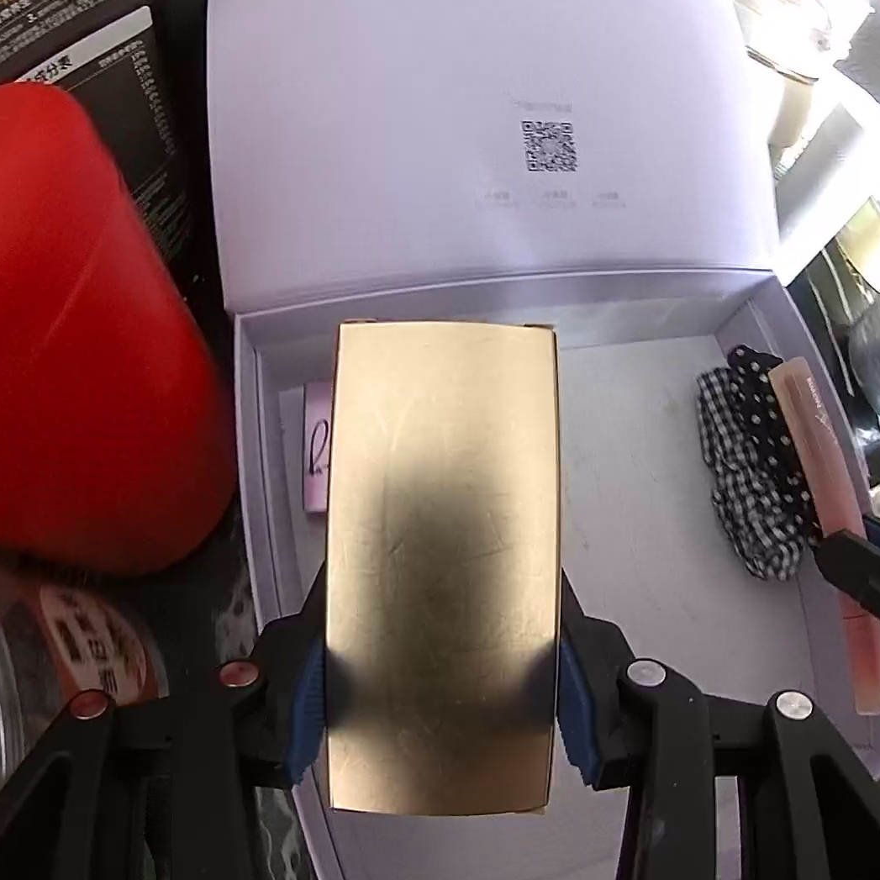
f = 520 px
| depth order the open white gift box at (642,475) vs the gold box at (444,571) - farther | The open white gift box. |
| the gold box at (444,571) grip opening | 0.04 m. |
